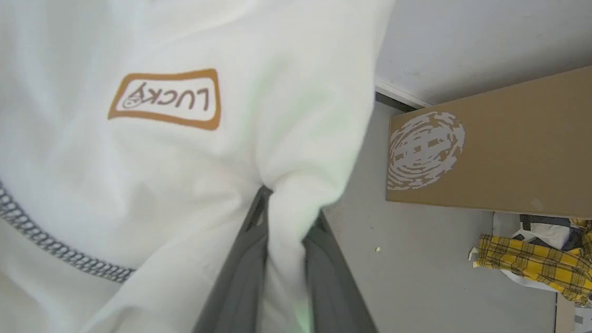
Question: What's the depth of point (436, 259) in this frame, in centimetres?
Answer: 81 centimetres

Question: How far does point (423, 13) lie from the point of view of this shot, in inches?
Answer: 16 inches

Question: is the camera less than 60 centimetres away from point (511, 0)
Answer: yes

